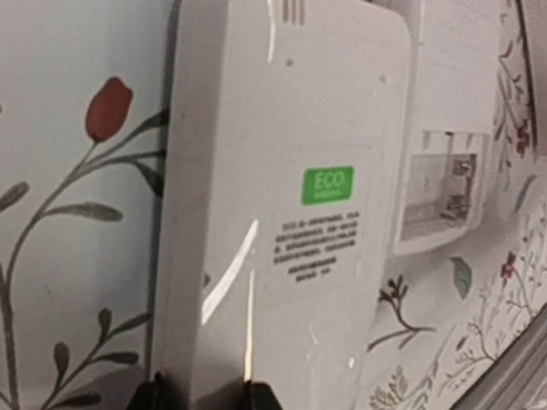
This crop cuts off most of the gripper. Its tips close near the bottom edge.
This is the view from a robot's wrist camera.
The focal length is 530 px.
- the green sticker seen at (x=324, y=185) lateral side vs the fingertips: right
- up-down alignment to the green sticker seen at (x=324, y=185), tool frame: up: 0.037 m
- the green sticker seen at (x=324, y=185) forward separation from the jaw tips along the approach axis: 0.021 m
